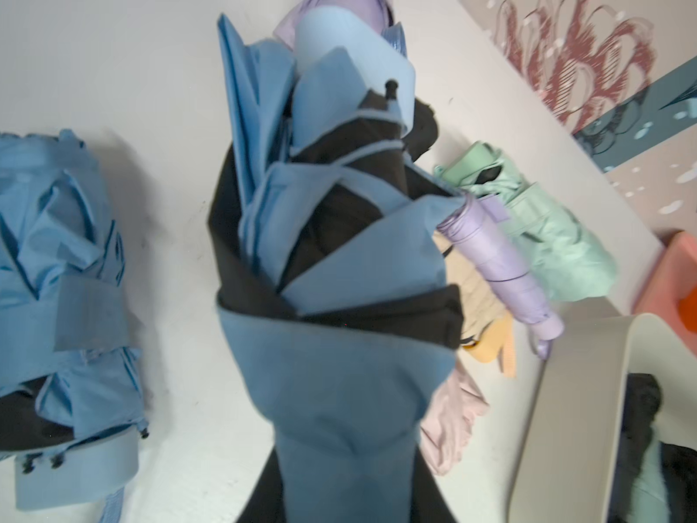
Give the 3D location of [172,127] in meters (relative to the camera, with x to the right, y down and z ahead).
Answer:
(-0.132, -0.094, 0.215)

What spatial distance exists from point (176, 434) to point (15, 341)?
0.095 meters

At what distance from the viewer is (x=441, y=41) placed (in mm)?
364

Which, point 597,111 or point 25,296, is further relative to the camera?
point 597,111

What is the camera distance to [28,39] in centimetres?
18.9

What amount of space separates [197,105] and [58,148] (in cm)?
10.9

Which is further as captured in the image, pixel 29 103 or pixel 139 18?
pixel 139 18

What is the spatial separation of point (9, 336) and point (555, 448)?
368 millimetres

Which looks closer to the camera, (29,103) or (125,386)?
(125,386)

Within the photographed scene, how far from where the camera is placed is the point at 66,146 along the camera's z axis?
0.145 metres

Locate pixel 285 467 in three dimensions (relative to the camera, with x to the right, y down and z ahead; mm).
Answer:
(-13, 40, 62)

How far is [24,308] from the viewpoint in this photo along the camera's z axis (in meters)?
0.127

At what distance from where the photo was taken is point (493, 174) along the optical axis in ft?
0.880

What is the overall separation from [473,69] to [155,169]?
1.275 feet

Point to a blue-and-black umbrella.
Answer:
[339, 294]

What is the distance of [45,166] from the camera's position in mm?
132

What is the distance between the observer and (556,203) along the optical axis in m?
0.279

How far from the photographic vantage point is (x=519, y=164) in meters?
0.378
